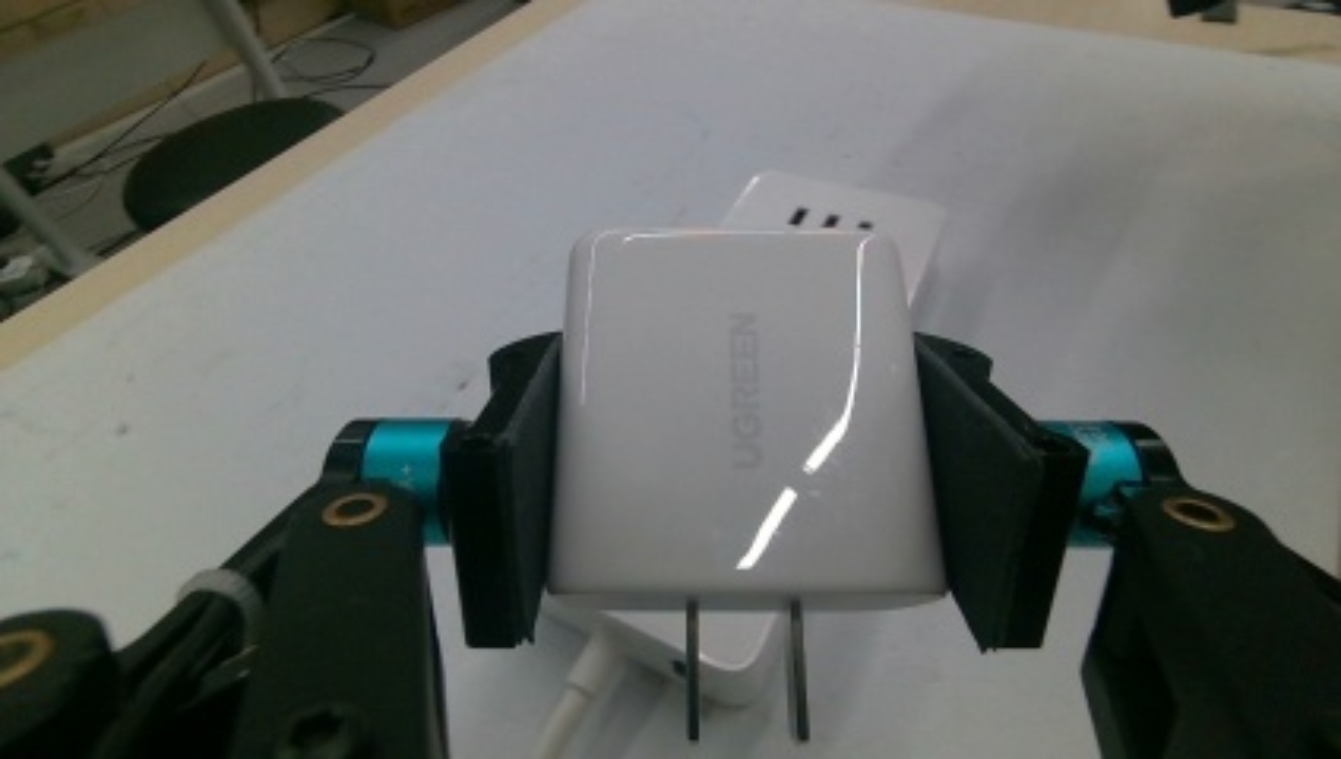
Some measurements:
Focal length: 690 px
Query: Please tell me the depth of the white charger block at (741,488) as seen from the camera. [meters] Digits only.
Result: 0.090
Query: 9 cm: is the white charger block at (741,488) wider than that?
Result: nope
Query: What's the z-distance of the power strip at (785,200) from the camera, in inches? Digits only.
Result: 11.9
